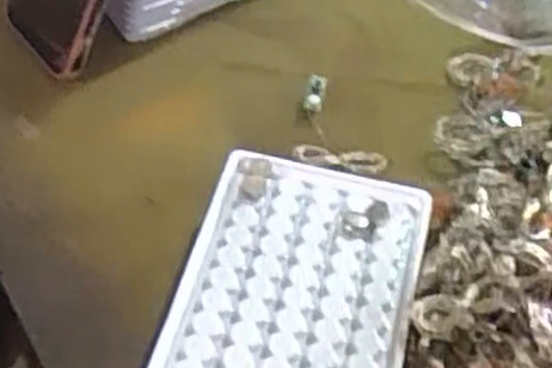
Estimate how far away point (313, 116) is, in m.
0.457
